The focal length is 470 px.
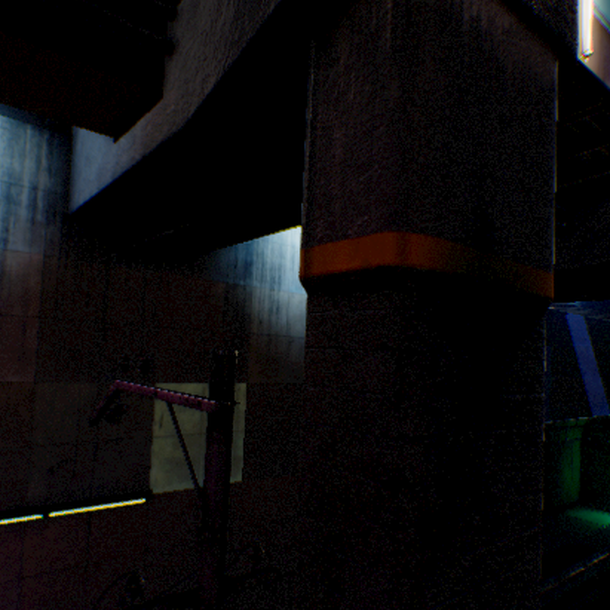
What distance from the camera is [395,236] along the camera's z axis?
14.6ft

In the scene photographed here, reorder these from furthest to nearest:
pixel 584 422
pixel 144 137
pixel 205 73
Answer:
pixel 584 422
pixel 144 137
pixel 205 73

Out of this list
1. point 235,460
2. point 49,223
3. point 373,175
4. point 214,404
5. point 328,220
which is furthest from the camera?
point 235,460

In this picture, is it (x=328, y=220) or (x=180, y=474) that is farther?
(x=180, y=474)

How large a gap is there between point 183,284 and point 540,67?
32.0 ft

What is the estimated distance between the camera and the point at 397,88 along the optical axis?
4.60 meters

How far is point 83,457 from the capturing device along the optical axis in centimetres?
1118

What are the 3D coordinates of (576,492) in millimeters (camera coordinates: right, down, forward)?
(19597, 13787, 35626)

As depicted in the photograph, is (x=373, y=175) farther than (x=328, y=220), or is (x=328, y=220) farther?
(x=328, y=220)

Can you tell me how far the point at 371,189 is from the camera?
4631mm

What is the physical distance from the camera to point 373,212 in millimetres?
4583

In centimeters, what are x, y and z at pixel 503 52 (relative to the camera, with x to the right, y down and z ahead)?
(216, -276, 561)

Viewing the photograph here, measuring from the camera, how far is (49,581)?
10476 millimetres

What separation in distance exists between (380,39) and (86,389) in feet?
33.3

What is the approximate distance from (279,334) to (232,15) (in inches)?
416

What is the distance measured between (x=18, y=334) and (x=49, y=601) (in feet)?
20.9

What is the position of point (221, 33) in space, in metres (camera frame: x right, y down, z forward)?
(-1.07, -3.37, 6.07)

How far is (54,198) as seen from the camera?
438 inches

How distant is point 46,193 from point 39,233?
39.0 inches

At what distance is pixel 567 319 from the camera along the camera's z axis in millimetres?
46935

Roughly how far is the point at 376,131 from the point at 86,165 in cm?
805

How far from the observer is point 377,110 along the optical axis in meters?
4.68

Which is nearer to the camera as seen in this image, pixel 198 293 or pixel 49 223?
pixel 49 223
